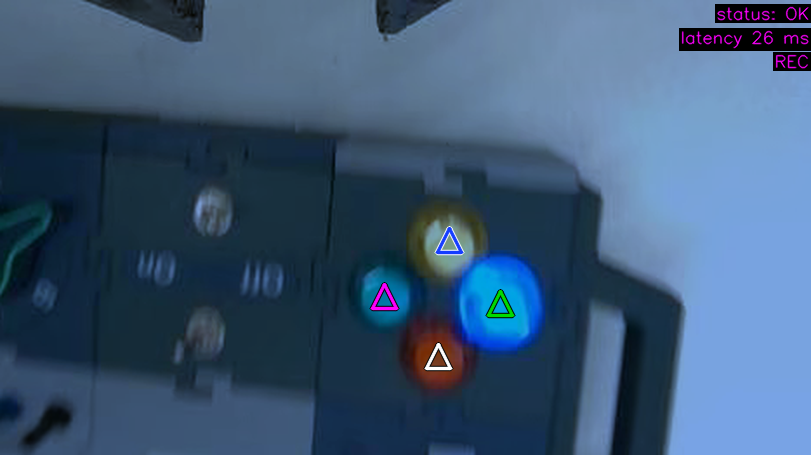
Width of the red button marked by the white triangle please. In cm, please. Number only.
2.7

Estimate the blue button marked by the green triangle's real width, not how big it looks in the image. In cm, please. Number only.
3.6

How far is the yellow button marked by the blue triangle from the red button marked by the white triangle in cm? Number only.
4.8

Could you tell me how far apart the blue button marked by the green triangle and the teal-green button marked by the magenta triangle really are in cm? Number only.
4.7

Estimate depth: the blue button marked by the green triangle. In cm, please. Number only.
30.3

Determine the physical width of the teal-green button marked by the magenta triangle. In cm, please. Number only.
2.4

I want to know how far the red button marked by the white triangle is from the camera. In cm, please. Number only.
30.6

